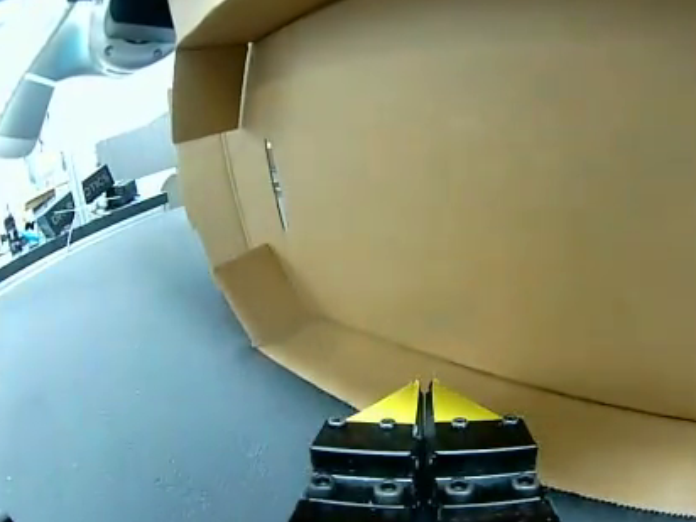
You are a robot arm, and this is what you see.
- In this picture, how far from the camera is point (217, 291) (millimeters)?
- 236 mm
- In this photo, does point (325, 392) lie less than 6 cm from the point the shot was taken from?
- no
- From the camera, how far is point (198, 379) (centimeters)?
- 14.6 cm
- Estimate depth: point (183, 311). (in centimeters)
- 21.5 cm
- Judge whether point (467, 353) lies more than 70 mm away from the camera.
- yes
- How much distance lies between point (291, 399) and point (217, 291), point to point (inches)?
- 5.2 in
